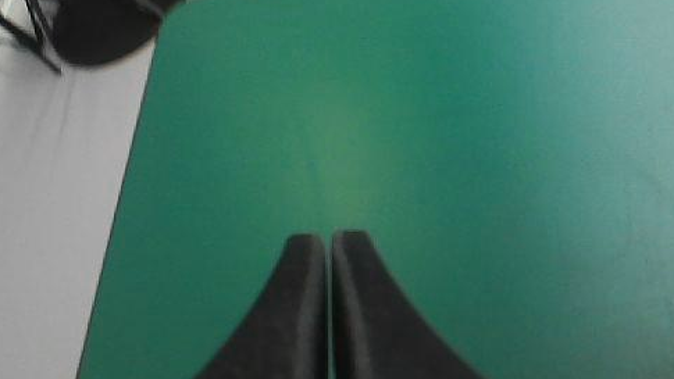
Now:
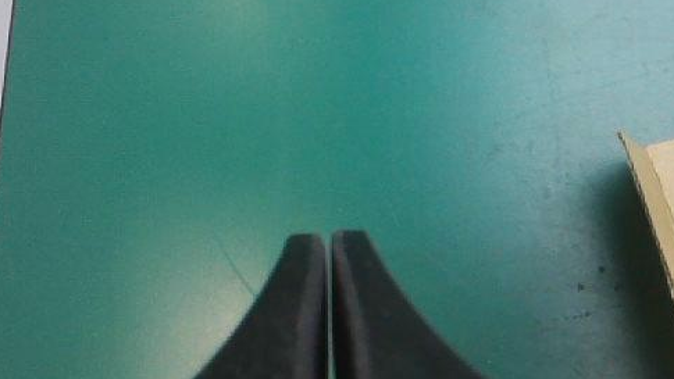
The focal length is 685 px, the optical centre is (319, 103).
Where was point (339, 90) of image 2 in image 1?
hidden
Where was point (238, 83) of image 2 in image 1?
hidden
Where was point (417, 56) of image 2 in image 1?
[450, 295]
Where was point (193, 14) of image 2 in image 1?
[254, 251]
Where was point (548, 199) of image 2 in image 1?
out of view
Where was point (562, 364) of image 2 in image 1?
out of view
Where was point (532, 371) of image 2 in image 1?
out of view
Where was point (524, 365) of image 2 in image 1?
out of view
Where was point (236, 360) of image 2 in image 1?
on the gripper
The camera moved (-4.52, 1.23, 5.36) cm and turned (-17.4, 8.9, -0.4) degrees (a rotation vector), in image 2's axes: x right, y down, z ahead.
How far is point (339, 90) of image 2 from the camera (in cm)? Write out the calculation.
In image 1: hidden, so can't triangulate
Depth by eye ~ 40.9 cm
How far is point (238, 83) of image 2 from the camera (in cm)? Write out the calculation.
In image 1: hidden, so can't triangulate
Depth by eye ~ 43.0 cm
